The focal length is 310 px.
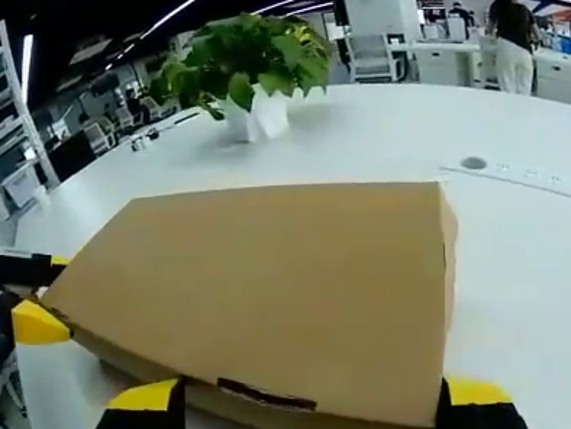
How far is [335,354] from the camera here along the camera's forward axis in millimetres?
98

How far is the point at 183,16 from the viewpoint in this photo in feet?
17.26

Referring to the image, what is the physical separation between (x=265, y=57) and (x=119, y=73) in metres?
6.40

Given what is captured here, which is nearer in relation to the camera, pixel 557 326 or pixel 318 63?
pixel 557 326

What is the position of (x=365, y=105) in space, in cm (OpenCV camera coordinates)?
(20.1, -28.6, 73.4)

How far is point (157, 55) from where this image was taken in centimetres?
547.5

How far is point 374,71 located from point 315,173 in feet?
9.66

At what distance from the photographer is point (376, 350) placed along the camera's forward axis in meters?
0.10

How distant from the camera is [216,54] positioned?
0.51 metres

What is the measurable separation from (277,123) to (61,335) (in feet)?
1.98

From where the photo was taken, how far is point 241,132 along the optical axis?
67.4 cm

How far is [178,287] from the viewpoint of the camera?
152 mm

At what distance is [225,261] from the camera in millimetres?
159

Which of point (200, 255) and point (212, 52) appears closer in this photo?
point (200, 255)

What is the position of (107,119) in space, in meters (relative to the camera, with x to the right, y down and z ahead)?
(-3.512, -1.963, 5.131)

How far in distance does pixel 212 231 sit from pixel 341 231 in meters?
0.08

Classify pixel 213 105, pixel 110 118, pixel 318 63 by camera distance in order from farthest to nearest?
pixel 110 118, pixel 213 105, pixel 318 63

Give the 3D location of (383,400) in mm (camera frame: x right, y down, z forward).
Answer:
(30, 58, 79)

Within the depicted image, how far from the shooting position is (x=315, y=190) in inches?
7.60

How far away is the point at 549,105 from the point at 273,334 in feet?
2.97

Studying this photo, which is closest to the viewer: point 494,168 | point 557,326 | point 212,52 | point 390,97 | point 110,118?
point 557,326

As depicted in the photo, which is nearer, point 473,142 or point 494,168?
point 494,168

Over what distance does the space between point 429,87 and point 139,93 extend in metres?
6.20
